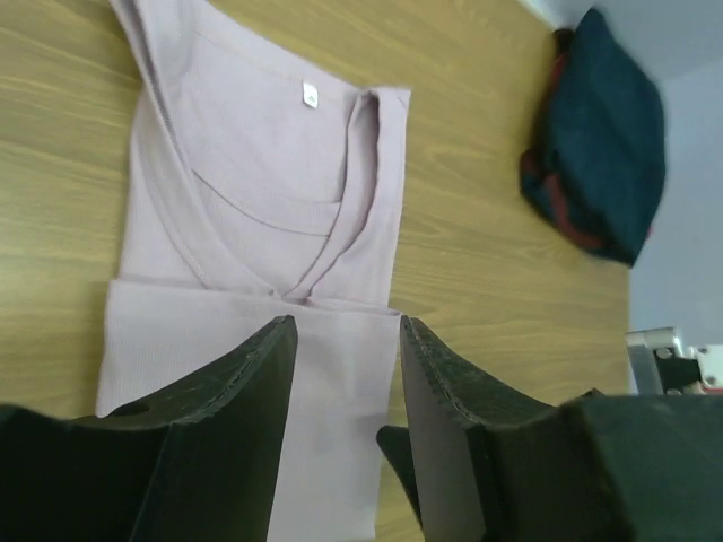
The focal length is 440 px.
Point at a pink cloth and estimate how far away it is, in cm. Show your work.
Location: (264, 198)
Opposite edges: (121, 266), (390, 276)
Size in pixels = √((390 - 121)² + (276 - 266)²) = 269 px
Real size ≈ 20.0 cm
Distance from the camera = focal length · real size / size in pixels = 440 · 20.0 / 269 = 32.7 cm
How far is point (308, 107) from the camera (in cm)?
33.1
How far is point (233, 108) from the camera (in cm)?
29.5
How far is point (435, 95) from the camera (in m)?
0.42
